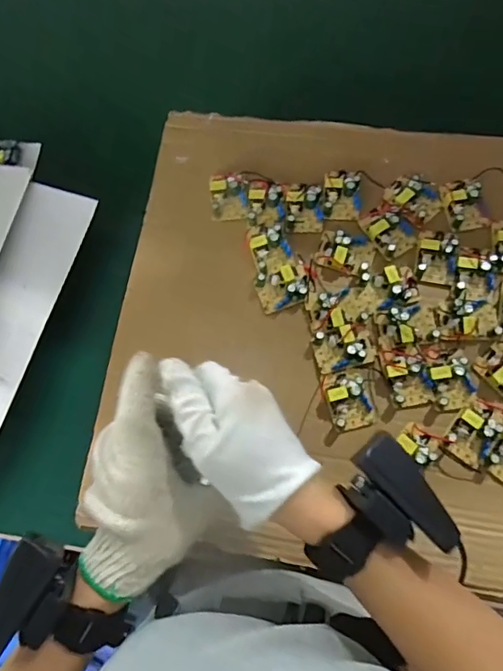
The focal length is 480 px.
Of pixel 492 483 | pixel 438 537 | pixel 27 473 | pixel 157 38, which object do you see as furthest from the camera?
pixel 157 38

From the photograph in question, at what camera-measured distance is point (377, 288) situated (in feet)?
1.437

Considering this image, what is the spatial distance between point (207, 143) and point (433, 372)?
12.36 inches

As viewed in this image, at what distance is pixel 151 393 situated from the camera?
0.310m

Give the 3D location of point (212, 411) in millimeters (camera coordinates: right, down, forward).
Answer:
(-24, 47, 297)

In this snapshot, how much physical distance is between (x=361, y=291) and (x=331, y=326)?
4.6 cm

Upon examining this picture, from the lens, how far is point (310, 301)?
439 mm

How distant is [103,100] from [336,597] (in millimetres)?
653

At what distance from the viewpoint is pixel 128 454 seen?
30.6 centimetres

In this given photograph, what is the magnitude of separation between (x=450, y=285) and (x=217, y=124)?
0.916ft

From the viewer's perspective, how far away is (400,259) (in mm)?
448

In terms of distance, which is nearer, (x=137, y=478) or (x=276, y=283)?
(x=137, y=478)

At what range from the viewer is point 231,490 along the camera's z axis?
28.4cm

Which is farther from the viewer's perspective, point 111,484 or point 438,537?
point 111,484

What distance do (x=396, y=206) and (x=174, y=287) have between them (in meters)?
0.219

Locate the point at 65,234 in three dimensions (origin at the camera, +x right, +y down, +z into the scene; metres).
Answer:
(-0.207, -0.112, 0.532)

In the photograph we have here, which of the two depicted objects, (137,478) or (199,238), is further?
(199,238)

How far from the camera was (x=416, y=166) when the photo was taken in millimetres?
471

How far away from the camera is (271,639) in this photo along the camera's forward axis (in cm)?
27.1

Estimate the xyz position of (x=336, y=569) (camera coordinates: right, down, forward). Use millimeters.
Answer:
(49, 137, 280)

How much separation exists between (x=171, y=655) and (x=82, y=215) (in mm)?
442

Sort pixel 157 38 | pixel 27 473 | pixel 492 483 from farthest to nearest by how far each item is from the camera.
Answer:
pixel 157 38 → pixel 27 473 → pixel 492 483

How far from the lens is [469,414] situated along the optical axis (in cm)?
39.0
